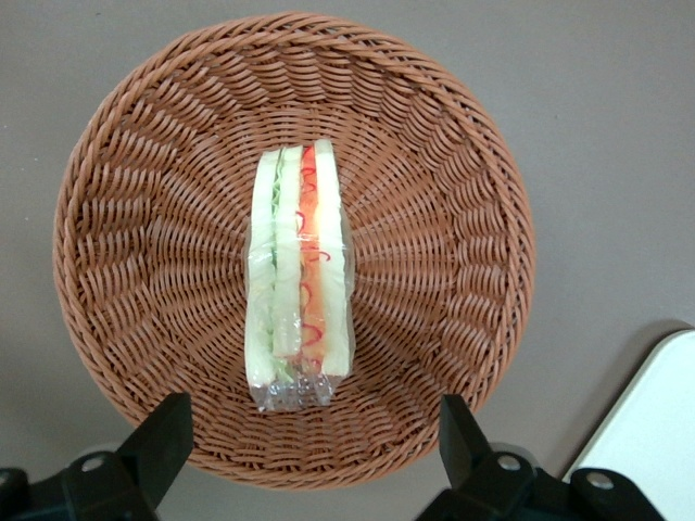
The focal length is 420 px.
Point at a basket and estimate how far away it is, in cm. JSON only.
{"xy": [153, 212], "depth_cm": 29.1}
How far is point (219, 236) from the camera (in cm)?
29.0
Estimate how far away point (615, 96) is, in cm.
29.0
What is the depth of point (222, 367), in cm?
31.0
